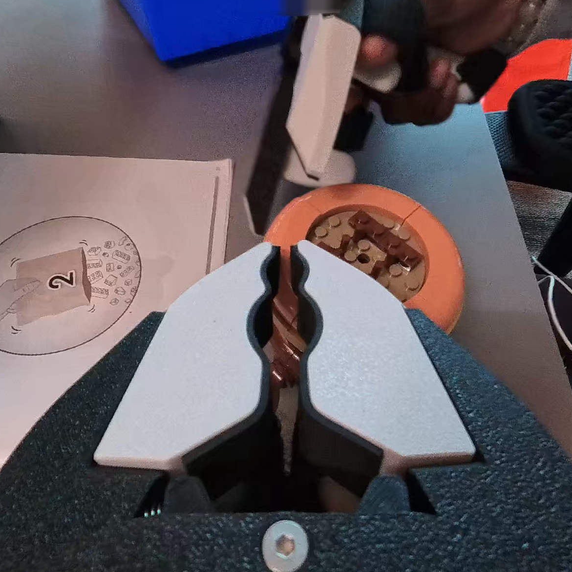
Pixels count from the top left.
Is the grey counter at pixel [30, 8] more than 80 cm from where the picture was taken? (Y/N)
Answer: N
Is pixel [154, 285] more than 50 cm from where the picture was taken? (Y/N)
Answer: N
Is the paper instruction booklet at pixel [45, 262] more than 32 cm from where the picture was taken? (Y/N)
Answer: N
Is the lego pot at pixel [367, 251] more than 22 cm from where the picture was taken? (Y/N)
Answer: N
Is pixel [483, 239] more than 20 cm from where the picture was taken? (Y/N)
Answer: Y
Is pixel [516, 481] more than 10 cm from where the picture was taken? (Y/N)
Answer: N
